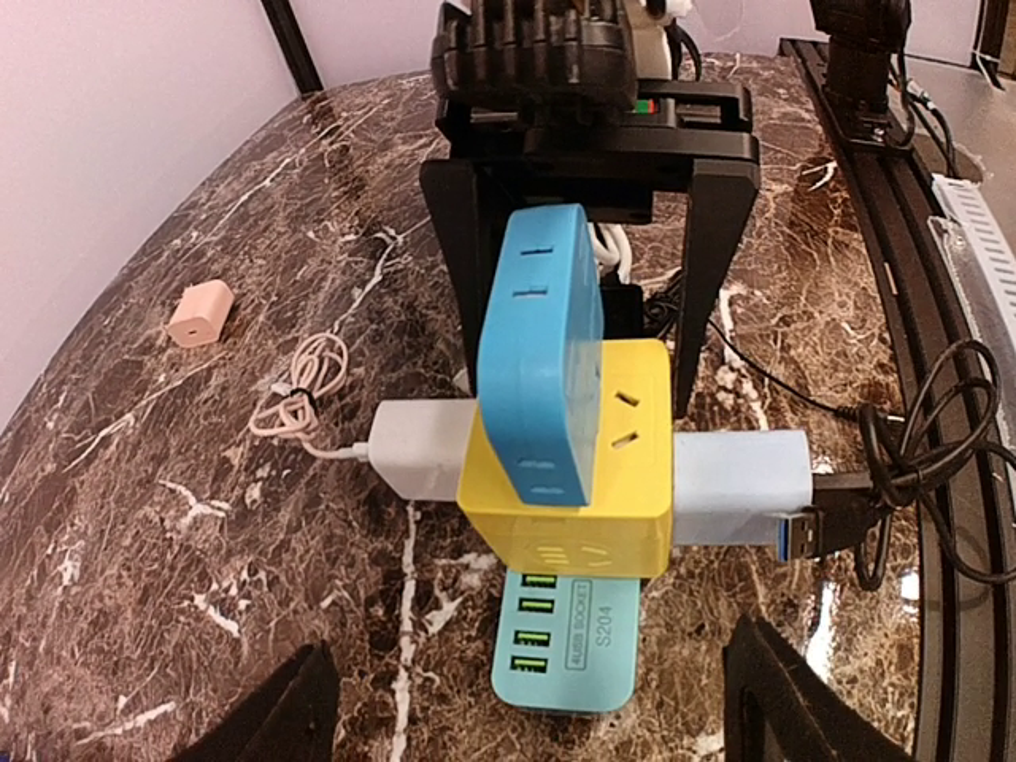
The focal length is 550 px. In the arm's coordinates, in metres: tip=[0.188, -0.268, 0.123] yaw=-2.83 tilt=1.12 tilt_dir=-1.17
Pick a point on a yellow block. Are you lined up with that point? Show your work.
Yellow block: pixel (619, 535)
Going straight down, the gripper lands at: (555, 711)
Gap right in the image ≈ 0.026 m
Gap up in the image ≈ 0.040 m
Image right, in the arm's axes = (cos(yaw), sin(yaw)) = (cos(-2.83), sin(-2.83)) = (-0.952, -0.307)
Image up, in the arm's axes = (-sin(yaw), cos(yaw)) = (0.307, -0.952)
Move = gap right * image right + gap up * image up = 0.026 * (-0.952, -0.307) + 0.040 * (0.307, -0.952) = (-0.012, -0.046) m
Target = tip + move = (0.188, -0.268) + (-0.012, -0.046) = (0.176, -0.314) m
Length of the move = sqrt((-0.012)^2 + (-0.046)^2) = 0.048 m
Lined up (within 0.02 m)? 0.048 >= 0.02, so no
